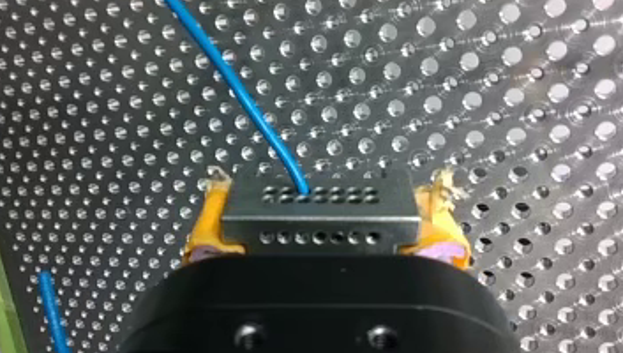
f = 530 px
nearer the camera? the grey connector near 316,209 or the spot at pixel 66,133
Answer:
the grey connector near 316,209
i need the depth for the spot at pixel 127,27
Answer:
13.6 inches
Please tell me the depth of the spot at pixel 526,106 as seen from the camera.
Answer:
10.3 inches
Is the spot at pixel 616,161 out past 4.5 inches from the camera? Return a boolean.
Answer:
true
Range to the spot at pixel 195,150?
Answer:
14.0 inches
What's the distance to the spot at pixel 30,242 from the camera position?
Answer:
17.9 inches
